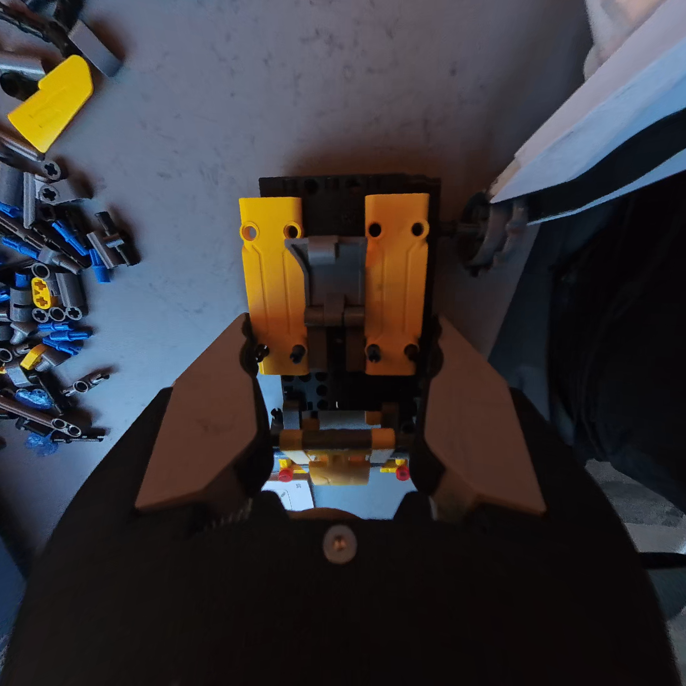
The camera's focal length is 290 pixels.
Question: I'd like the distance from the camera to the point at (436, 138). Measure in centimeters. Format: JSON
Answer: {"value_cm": 13.0}

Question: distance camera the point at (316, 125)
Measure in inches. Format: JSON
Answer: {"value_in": 4.9}

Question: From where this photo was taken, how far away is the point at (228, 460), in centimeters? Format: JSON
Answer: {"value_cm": 6.7}

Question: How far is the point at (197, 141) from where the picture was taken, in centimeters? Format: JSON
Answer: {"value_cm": 12.5}

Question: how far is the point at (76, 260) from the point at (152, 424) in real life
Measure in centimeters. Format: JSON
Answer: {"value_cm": 11.0}

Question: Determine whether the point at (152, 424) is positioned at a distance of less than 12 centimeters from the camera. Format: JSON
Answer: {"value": true}

